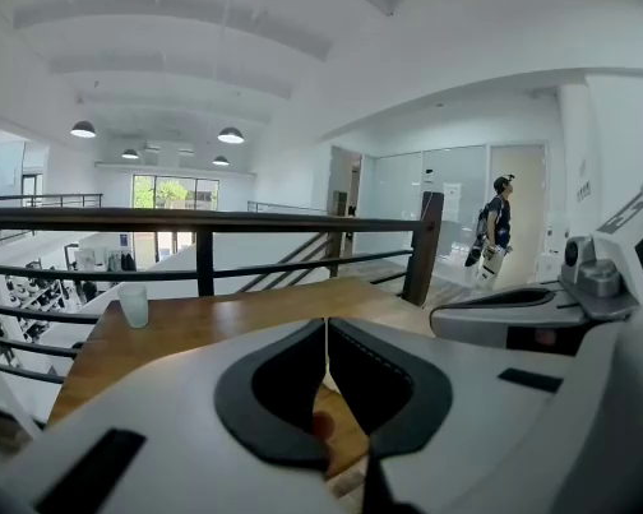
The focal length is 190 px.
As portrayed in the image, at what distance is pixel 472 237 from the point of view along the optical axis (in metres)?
2.943

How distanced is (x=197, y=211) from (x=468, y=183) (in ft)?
13.055

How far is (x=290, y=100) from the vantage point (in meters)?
3.242

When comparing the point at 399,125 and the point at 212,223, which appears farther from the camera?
the point at 399,125

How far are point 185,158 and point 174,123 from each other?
1058mm

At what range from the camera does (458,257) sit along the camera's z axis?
3.210 metres

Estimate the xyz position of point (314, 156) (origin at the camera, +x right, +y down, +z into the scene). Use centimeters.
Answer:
(-13.4, -188.9, 330.1)

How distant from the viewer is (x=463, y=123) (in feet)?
8.079

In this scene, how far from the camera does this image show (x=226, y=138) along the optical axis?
9.903 ft

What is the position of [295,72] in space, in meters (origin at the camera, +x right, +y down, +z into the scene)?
(-0.495, -3.378, 2.568)

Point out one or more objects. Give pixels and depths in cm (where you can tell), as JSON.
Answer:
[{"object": "dark railing", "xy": [206, 225], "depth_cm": 60.3}, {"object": "person", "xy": [496, 230]}]

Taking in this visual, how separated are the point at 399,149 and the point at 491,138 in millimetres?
1891

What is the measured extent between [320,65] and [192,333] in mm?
3973

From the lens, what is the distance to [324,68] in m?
2.285

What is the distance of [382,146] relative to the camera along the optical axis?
395.0 cm

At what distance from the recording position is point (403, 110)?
1.642 m

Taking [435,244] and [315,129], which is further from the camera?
[315,129]
